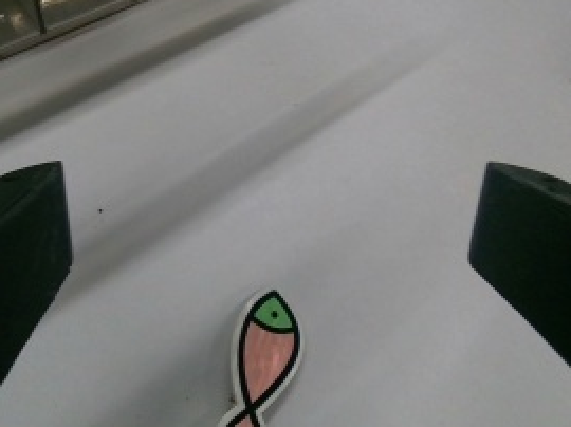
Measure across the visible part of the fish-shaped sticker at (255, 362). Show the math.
Real size ≈ 2.1 cm
Endpoints: (232, 358), (295, 369)
Apparent size = √((295 − 232)² + (369 − 358)²) = 64 px
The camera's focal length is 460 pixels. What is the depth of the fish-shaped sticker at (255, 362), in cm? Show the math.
Depth = focal length × real size ÷ apparent size = 460 × 2.1 ÷ 64 = 15.1 cm
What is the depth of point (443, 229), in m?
0.192
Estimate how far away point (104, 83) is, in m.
0.199
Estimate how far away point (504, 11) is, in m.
0.275
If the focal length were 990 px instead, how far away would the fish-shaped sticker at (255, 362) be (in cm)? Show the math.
Depth = focal length × real size ÷ apparent size = 990 × 2.1 ÷ 64 = 32.5 cm
